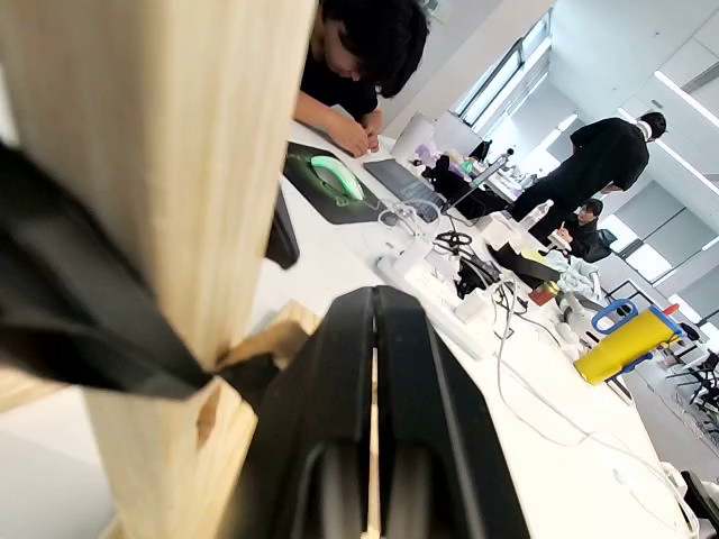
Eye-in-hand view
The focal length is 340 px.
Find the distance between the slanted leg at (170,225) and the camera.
It's about 4.4 centimeters away.
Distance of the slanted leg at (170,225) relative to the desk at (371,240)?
It's about 56.6 centimeters.
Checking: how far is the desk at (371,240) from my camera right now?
Looks like 60.4 centimeters.
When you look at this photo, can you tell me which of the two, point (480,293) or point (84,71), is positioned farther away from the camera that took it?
Point (480,293) is the farther one.
